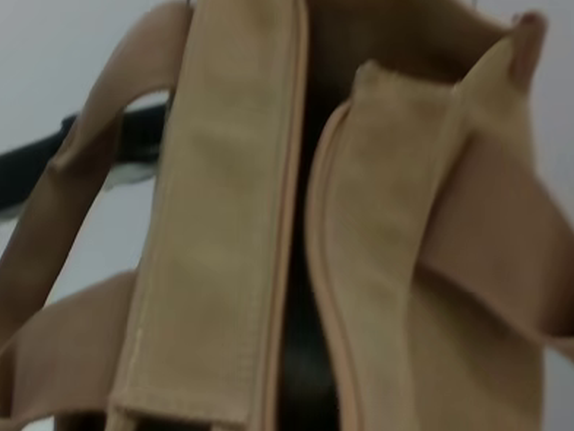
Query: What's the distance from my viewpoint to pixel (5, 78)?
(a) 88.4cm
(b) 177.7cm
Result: (a)
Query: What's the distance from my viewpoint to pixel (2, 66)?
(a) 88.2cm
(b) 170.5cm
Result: (a)
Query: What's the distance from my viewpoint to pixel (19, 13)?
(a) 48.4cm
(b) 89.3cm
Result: (b)
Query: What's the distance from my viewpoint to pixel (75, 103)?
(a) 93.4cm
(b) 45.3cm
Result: (a)
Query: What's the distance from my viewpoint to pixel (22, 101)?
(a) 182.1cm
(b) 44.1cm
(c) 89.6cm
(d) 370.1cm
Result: (c)
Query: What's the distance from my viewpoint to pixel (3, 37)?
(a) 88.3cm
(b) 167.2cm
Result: (a)
